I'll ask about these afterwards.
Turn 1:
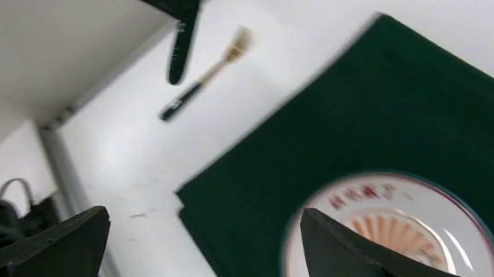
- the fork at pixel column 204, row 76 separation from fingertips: 442 mm
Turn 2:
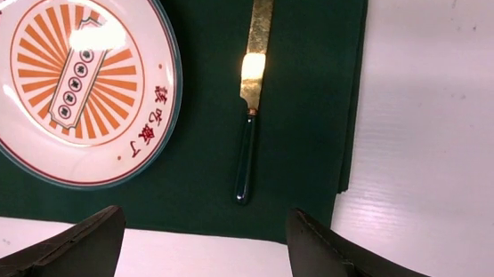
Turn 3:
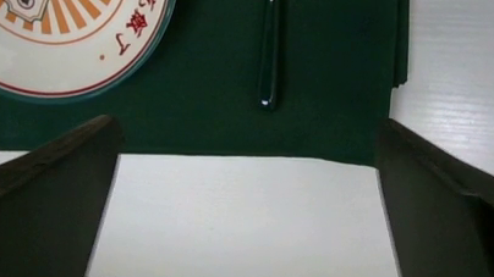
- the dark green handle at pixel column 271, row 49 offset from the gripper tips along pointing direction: 124 mm
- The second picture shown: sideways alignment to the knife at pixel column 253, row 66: 33 mm to the right
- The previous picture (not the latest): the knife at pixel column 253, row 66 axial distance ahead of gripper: 153 mm
